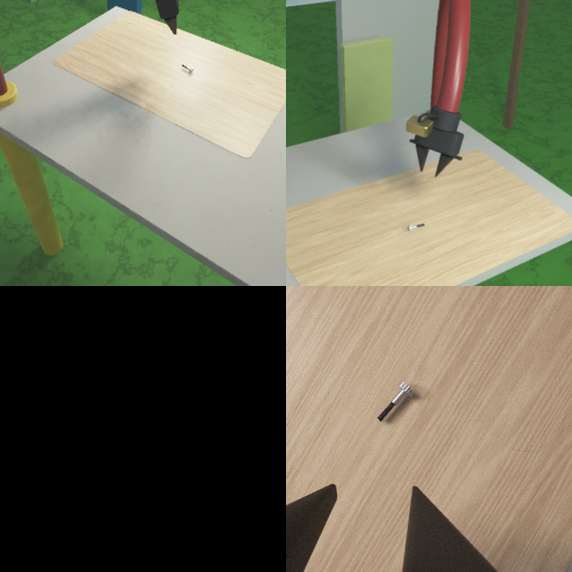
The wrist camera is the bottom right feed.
The range from the camera to the bolt seen at (396, 399) is 22.0 centimeters.
From where the picture was taken, the spot at (488, 431) is about 23.7 centimeters away.
The depth of the spot at (423, 427) is 23.3 centimeters.
The distance between the lens and the spot at (375, 543) is 23.2 centimeters.
The spot at (500, 508) has a depth from the camera of 24.0 centimeters.
